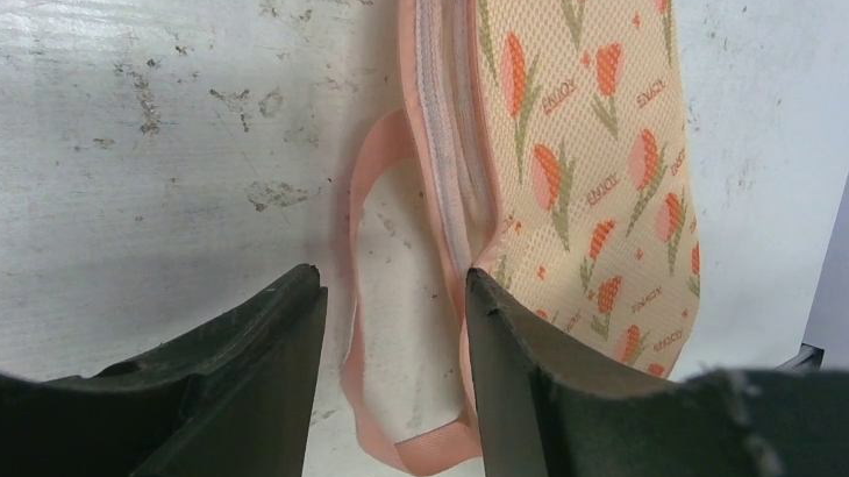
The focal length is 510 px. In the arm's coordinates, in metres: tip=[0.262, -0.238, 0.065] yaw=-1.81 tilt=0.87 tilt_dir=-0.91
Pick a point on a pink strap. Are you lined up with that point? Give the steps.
Pink strap: pixel (437, 450)
Where the gripper would land if lowered straight down: (311, 234)
Gap right in the picture ≈ 0.062 m
Gap up in the picture ≈ -0.123 m
Picture right, in the arm's axes = (cos(yaw), sin(yaw)) = (cos(-1.81), sin(-1.81)) = (-0.237, -0.972)
Picture up, in the arm's axes = (-sin(yaw), cos(yaw)) = (0.972, -0.237)
Move = gap right · picture right + gap up · picture up = 0.062 · (-0.237, -0.972) + (-0.123) · (0.972, -0.237) = (-0.134, -0.031) m
Goal = tip + move = (0.262, -0.238) + (-0.134, -0.031) = (0.128, -0.269) m
Length of the move = √((-0.134)² + (-0.031)²) = 0.138 m
Lined up (within 0.02 m)? 0.138 ≥ 0.02, so no
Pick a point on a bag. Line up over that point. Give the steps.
Bag: pixel (540, 125)
Where the gripper would land if lowered straight down: (311, 234)
Gap right in the picture ≈ 0.087 m
Gap up in the picture ≈ 0.041 m
Picture right, in the arm's axes = (cos(yaw), sin(yaw)) = (cos(-1.81), sin(-1.81)) = (-0.237, -0.972)
Picture up, in the arm's axes = (-sin(yaw), cos(yaw)) = (0.972, -0.237)
Move = gap right · picture right + gap up · picture up = 0.087 · (-0.237, -0.972) + 0.041 · (0.972, -0.237) = (0.019, -0.094) m
Goal = tip + move = (0.262, -0.238) + (0.019, -0.094) = (0.281, -0.332) m
Length of the move = √(0.019² + (-0.094)²) = 0.096 m
Already lined up (within 0.02 m)? 0.096 ≥ 0.02, so no
